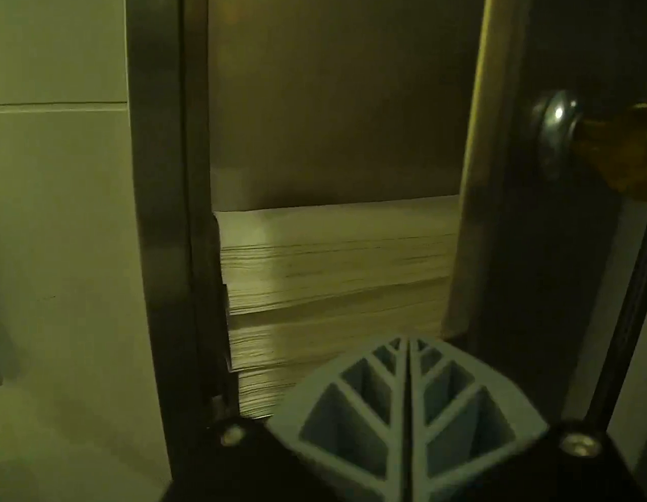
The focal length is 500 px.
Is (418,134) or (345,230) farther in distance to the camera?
(418,134)

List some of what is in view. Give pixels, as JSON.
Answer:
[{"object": "round silvery lock", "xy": [557, 134]}, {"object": "brass key", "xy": [636, 154]}]

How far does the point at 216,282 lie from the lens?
294 mm

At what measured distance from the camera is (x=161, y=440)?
33.0 centimetres

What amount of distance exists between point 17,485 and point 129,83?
0.868 feet

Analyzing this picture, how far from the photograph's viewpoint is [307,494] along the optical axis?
7.3 cm

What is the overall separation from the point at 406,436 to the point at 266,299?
23.4cm

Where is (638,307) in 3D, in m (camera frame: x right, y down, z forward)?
(0.302, 0.060, 0.435)

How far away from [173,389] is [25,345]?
0.284 ft

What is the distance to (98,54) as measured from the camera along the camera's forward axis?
224mm

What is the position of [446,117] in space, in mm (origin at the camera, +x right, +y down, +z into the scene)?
(98, -108, 386)

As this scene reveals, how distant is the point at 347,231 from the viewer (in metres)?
0.34

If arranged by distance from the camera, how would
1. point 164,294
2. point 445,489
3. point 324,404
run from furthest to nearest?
point 164,294, point 324,404, point 445,489

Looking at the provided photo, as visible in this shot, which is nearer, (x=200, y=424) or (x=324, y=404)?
(x=324, y=404)

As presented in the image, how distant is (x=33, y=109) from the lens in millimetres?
228

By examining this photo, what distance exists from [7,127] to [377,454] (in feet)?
0.75

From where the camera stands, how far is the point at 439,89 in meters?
0.37

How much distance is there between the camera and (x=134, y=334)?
11.47 inches
